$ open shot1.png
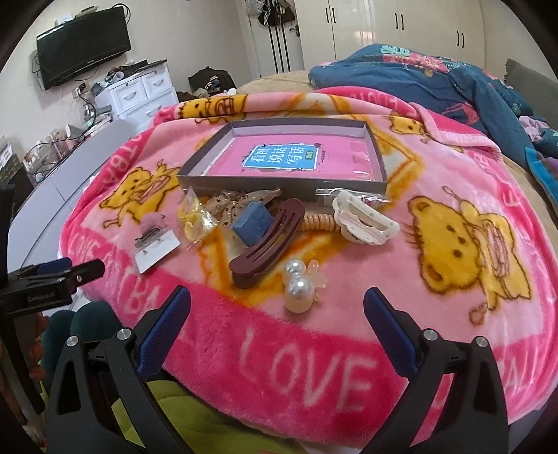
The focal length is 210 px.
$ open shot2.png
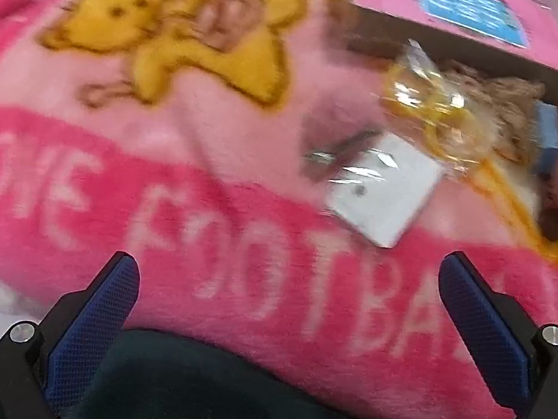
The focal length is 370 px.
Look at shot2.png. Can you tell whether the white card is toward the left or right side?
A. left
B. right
B. right
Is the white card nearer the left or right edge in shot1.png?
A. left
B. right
A. left
